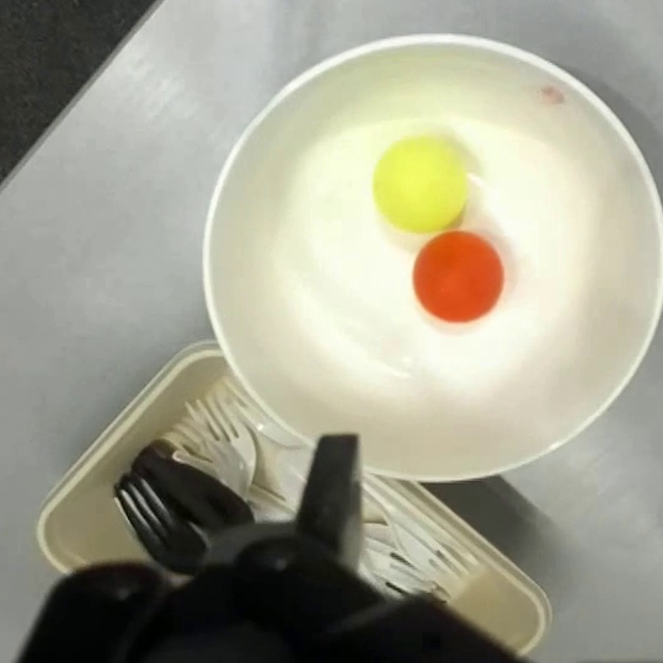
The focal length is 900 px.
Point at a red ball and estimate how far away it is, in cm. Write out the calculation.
Position in the image: (458, 277)
Edge pixels: (459, 230), (459, 322)
Size in pixels = 322 - 230 = 92 px
True size ~ 3.9 cm
Depth = focal length * true size / size in pixels = 900 * 3.9 / 92 = 38.2 cm
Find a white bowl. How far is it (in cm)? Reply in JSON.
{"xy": [568, 336], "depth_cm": 38.8}
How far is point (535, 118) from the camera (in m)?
0.360
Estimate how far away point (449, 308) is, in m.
0.382
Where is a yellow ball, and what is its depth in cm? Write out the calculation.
Position in the image: (422, 186)
Edge pixels: (420, 134), (420, 234)
Size in pixels = 234 - 134 = 100 px
True size ~ 4.1 cm
Depth = focal length * true size / size in pixels = 900 * 4.1 / 100 = 36.9 cm
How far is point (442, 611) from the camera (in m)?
0.097
